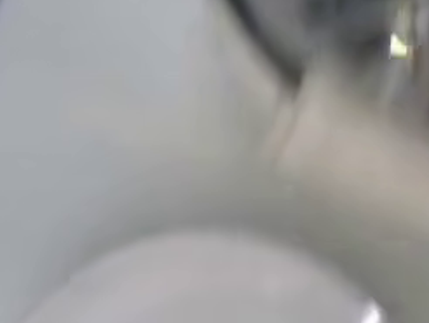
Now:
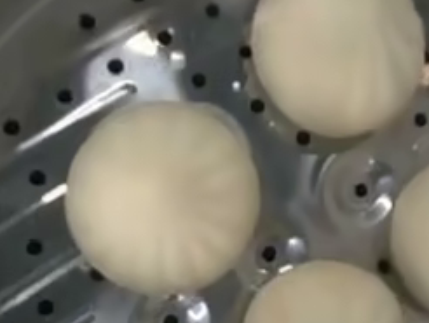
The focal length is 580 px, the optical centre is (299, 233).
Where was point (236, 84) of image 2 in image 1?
out of view
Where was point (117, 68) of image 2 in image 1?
out of view
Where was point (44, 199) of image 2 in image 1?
out of view
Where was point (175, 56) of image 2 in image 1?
out of view
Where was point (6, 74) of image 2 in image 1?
out of view
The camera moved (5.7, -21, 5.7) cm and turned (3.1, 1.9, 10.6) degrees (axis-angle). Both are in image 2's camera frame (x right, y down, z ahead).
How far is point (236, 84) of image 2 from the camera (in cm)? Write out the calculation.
In image 1: out of view, so can't triangulate
Estimated depth ~ 25.4 cm
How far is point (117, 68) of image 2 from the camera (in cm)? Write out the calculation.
In image 1: out of view, so can't triangulate
Estimated depth ~ 24.6 cm
